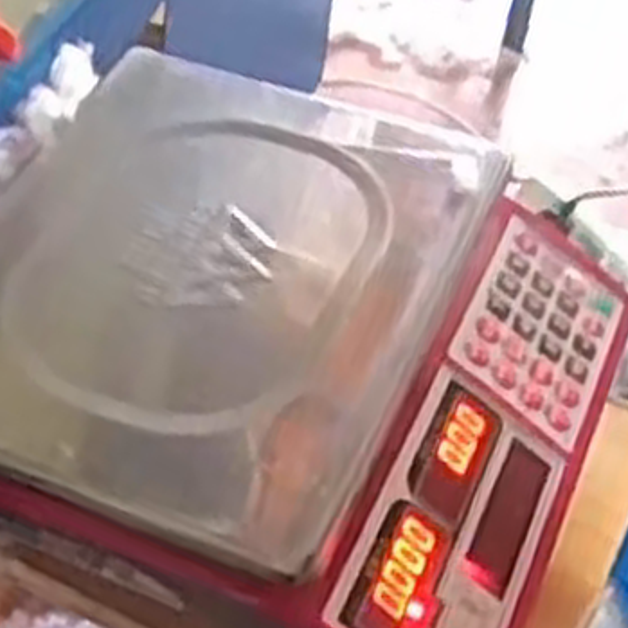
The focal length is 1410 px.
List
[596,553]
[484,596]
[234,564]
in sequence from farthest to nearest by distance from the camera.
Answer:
[596,553] > [484,596] > [234,564]

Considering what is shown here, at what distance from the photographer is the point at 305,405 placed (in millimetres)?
618

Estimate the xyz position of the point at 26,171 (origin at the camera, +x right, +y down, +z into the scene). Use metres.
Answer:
(-0.149, -0.074, 0.720)

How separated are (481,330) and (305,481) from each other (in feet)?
0.507

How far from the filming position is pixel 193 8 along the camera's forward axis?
5.087ft

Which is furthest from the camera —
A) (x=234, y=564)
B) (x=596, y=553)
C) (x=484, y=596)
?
(x=596, y=553)

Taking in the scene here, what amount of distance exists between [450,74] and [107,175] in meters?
1.052

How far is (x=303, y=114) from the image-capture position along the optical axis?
76.9 cm

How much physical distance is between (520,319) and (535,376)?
0.032 m

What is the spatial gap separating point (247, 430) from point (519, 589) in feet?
0.476

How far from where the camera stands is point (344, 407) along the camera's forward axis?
2.057 feet

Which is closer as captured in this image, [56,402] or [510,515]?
[56,402]

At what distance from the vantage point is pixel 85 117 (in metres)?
0.749

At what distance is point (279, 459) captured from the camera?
0.593 metres

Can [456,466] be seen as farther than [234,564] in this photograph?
Yes

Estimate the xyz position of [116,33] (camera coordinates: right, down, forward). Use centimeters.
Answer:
(-21.7, -30.9, 152.4)

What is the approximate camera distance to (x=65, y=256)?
0.673 m

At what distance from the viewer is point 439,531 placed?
633mm

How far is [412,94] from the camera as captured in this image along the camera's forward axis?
5.220 feet

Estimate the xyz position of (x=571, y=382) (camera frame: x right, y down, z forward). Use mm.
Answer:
(128, 34, 723)

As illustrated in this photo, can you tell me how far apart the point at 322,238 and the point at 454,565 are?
16.7 centimetres

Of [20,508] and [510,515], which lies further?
[510,515]

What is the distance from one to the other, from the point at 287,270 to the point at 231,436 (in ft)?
0.327
